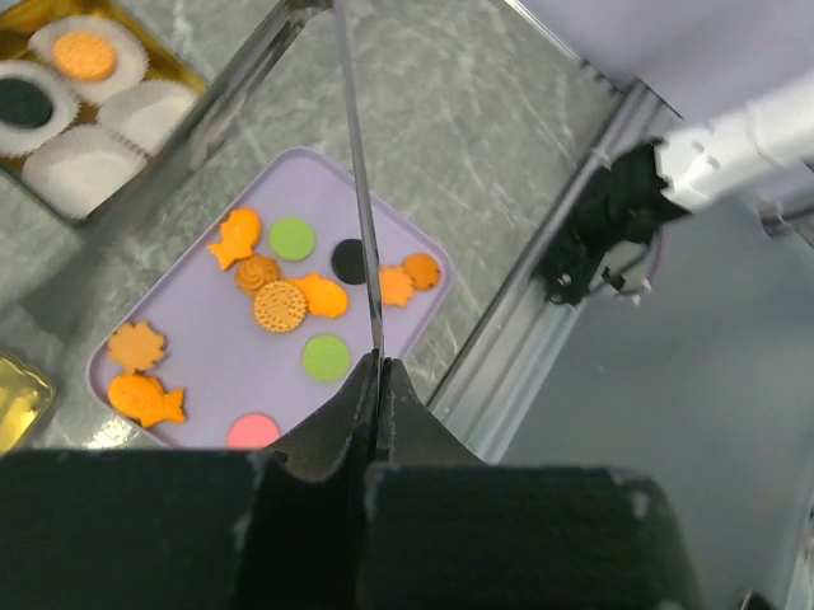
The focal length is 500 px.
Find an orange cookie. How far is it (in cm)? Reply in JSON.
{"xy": [281, 304], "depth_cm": 45.0}
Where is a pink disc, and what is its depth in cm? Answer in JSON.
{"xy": [256, 431], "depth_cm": 42.8}
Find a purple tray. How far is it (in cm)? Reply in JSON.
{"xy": [235, 369], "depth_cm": 44.0}
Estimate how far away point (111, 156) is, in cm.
44.0
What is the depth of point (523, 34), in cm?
67.4
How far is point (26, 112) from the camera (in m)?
0.419
